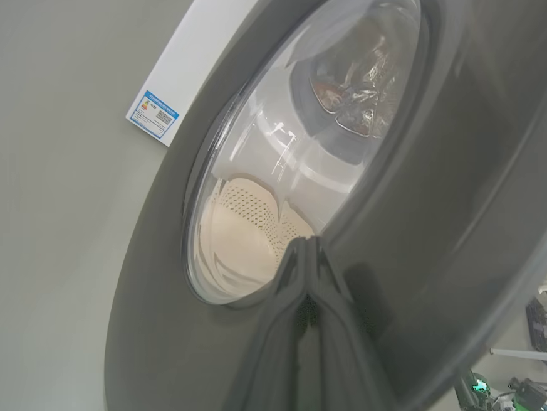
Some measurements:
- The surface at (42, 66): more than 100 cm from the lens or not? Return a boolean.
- false
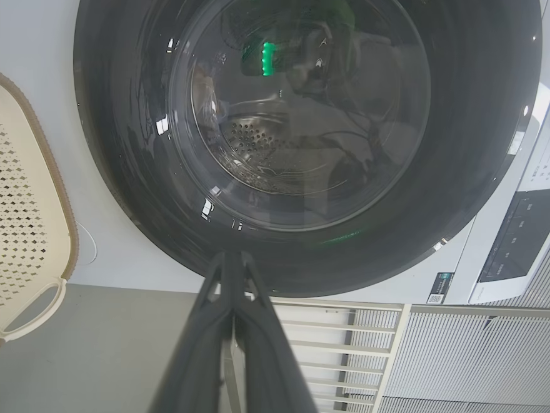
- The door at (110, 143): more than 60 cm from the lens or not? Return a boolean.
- false
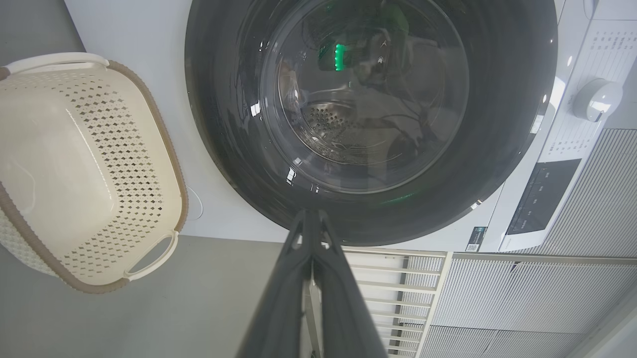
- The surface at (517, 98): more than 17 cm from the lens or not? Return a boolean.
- true
